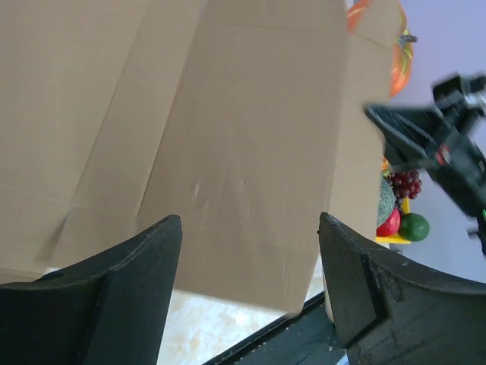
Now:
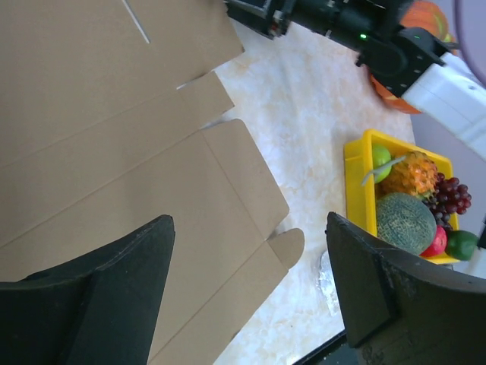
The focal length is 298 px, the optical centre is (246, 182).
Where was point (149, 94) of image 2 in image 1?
[115, 27]
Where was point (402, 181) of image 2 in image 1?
hidden
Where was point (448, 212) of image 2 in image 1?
[401, 196]
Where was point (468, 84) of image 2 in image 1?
moved
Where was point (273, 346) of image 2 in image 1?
[237, 312]
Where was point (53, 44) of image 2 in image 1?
out of view
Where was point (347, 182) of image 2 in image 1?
hidden
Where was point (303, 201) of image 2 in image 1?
hidden
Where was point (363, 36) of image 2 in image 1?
moved
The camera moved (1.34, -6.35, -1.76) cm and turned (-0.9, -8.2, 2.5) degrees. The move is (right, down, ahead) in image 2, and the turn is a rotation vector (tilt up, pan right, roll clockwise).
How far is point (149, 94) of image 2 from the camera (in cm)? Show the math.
Match in image 1: (115, 27)
Lens distortion: small
Corrected for the turn = (115, 27) rotated by (0.9, 8.2, -2.5) degrees = (156, 34)
Parallax in y = 34 − 94 = -60 px
Pixels from centre = 34 − 182 = -148 px
Depth = (focal length × move down − pixels from centre × move ahead) / parallax = (298 × (-6.35) − (-148) × (-1.76)) / (-60) = (-1892.3 − 260.48) / (-60) = -2152.78 / (-60) = 35.9 cm
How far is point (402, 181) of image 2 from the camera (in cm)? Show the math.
Match in image 1: hidden, so can't triangulate
Depth by eye ≈ 55.8 cm
